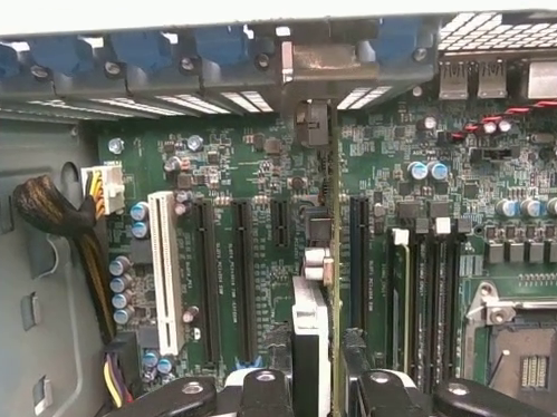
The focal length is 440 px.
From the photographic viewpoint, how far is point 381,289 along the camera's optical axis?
0.771 ft

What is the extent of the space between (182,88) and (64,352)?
15.5 centimetres

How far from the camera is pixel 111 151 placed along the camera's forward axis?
232 millimetres

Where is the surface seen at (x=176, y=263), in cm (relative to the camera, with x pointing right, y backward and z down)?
(-5.5, -23.7, 3.0)

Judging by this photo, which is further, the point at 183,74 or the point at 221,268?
the point at 221,268

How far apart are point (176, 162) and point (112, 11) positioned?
0.509 feet

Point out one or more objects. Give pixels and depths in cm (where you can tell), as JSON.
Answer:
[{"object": "motherboard", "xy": [512, 216], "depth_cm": 22.5}, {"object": "gpu", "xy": [313, 362]}]

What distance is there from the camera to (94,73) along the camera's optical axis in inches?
4.67

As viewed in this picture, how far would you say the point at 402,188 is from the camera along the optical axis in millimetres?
227

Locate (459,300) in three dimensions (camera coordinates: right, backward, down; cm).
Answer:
(9.7, -23.4, 5.0)

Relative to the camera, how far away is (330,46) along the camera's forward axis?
11.5cm

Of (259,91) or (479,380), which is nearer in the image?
(259,91)

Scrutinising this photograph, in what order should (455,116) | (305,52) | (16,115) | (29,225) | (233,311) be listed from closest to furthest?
(305,52) < (16,115) < (29,225) < (455,116) < (233,311)

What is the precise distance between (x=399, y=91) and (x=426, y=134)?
0.280 ft

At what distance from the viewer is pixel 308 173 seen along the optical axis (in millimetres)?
230

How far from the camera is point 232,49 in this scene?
0.106 metres

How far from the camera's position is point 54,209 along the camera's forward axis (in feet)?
0.559

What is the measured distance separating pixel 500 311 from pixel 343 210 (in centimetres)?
9.8
